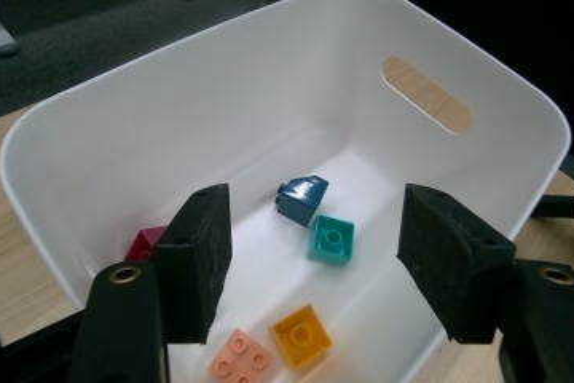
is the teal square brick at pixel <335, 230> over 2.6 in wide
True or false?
false

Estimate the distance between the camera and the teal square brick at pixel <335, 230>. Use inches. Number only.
10.9

